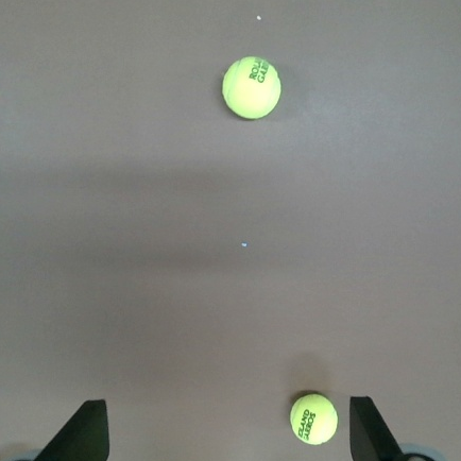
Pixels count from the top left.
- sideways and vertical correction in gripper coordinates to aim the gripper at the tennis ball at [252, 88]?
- Aligning the claw with the tennis ball at [252, 88] in the gripper frame takes 9 millimetres to the right and 210 millimetres up.
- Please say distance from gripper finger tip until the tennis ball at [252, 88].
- The distance separating the tennis ball at [252, 88] from the fingertips is 386 millimetres.
